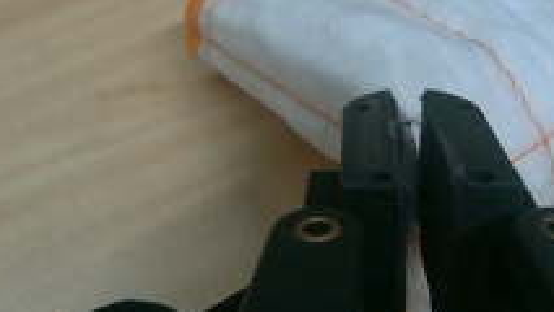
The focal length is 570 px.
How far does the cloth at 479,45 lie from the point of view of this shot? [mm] 108 mm
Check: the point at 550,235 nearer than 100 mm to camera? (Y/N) Y
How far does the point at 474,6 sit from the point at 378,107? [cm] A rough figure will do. 4 cm
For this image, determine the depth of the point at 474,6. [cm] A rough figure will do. 12 cm
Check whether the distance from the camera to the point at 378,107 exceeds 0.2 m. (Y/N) N
